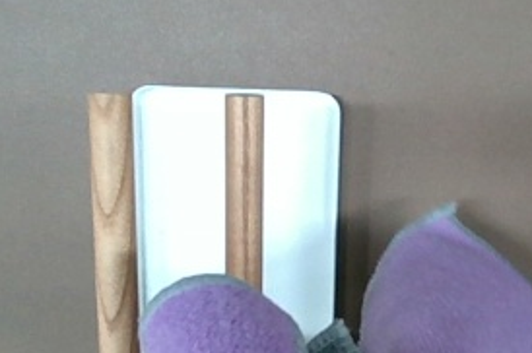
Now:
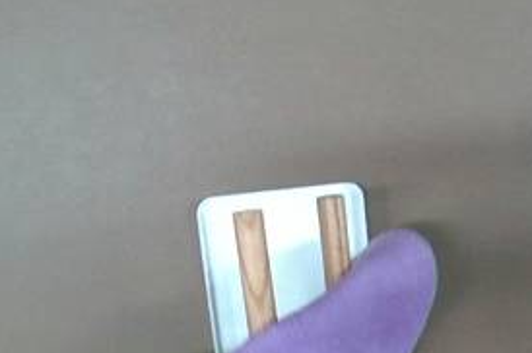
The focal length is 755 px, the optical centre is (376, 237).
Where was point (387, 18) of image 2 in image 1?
out of view
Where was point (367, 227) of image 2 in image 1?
[342, 155]
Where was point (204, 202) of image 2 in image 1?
[144, 88]
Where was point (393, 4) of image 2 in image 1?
out of view
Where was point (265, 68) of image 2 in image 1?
out of view
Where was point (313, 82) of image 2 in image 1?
out of view
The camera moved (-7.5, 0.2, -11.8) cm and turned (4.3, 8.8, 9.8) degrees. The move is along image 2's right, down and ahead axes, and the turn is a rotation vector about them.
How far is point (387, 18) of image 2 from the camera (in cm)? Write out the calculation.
In image 1: out of view, so can't triangulate
Depth by eye ≈ 48.3 cm
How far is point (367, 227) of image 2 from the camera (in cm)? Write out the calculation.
In image 1: (342, 155)
Lens distortion: small
With the camera's turn undone = (342, 155) rotated by (-4.3, -8.8, -9.8) degrees = (216, 228)
Disparity in x = 216 - 367 = -151 px
Pixels from centre = 216 - 376 = -160 px
Depth = (focal length * move right - pixels from centre * move ahead) / disparity = (755 * (-7.5) - (-160) * (-11.8)) / (-151) = (-5662.5 - 1888) / (-151) = -7550.5 / (-151) = 50.0 cm
